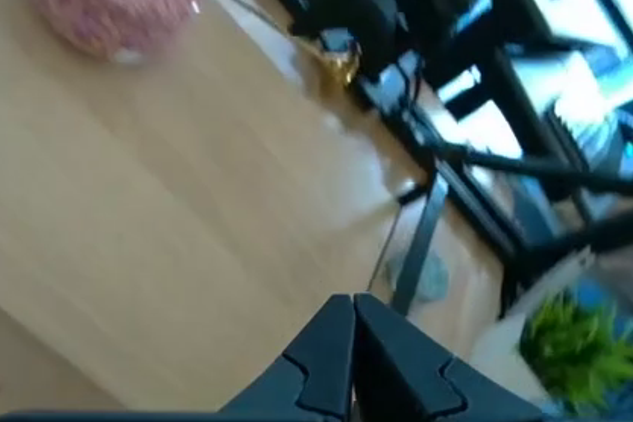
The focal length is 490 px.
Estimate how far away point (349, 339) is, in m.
0.08
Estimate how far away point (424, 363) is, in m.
0.07
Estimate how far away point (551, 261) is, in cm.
66.7
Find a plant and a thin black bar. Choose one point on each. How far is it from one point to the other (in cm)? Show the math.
Plant: pixel (583, 360), depth ≈ 46.6 cm
Thin black bar: pixel (409, 278), depth ≈ 23.4 cm
Difference across the image ≈ 24.0 cm
Depth difference = 46.6 − 23.4 = 23.2 cm
Distance = √(difference across the image² + depth difference²) = √(24.0² + 23.2²) = 33.4 cm
